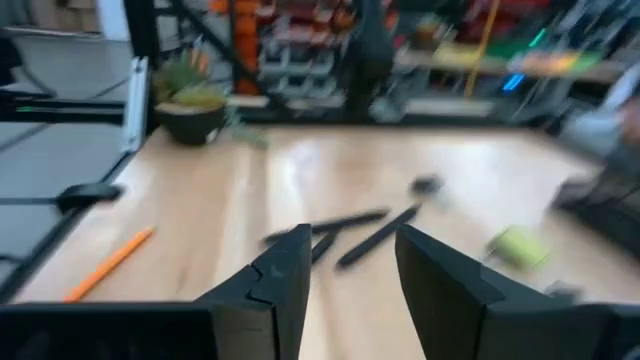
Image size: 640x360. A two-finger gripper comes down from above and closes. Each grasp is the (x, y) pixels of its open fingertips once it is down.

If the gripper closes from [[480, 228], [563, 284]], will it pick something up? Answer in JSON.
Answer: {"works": true}

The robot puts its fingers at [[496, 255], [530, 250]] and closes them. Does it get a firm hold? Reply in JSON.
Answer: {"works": true}

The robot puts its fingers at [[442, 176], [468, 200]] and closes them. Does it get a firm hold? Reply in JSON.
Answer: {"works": false, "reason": "misses"}

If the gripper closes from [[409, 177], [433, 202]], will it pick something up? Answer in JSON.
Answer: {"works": true}

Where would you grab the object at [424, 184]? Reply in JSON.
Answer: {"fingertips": [[408, 188], [446, 190]]}

